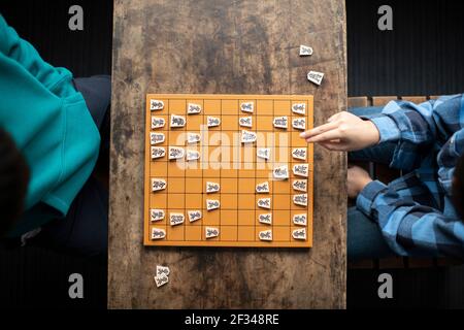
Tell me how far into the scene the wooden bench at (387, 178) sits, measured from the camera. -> 171.0 centimeters.
